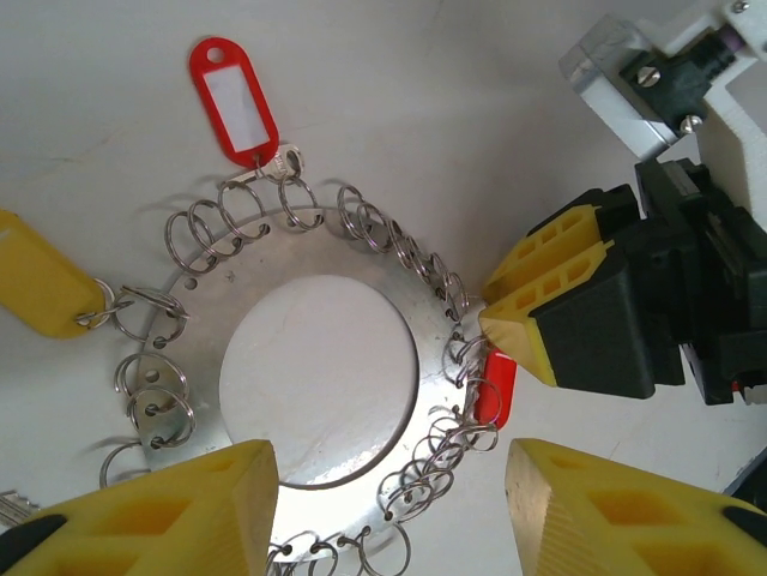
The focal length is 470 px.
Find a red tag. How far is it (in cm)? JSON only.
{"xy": [222, 72], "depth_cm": 17.2}
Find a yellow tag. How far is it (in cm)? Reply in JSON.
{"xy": [46, 291], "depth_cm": 14.1}
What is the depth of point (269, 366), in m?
0.180
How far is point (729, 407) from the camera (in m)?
0.344
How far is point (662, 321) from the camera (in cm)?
16.4
